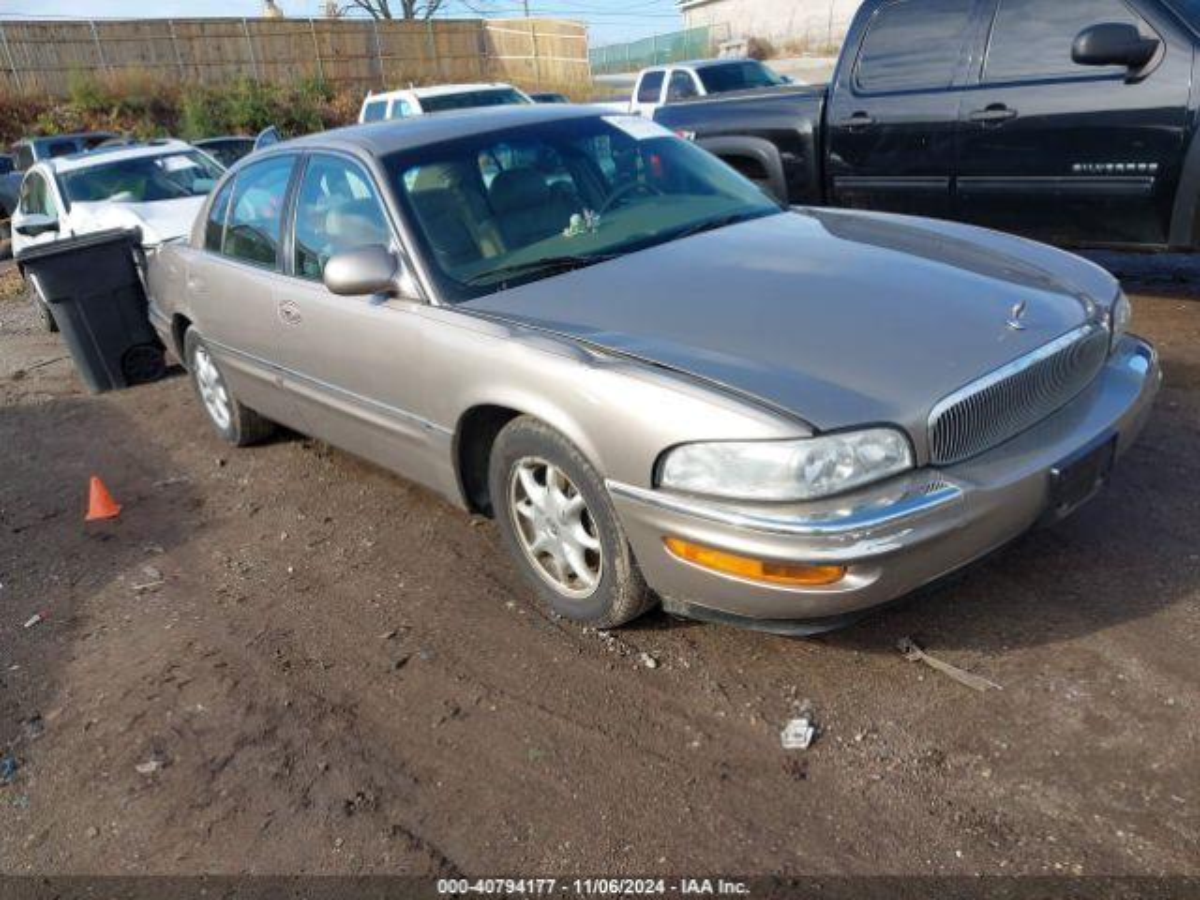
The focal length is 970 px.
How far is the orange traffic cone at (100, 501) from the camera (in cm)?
478.9
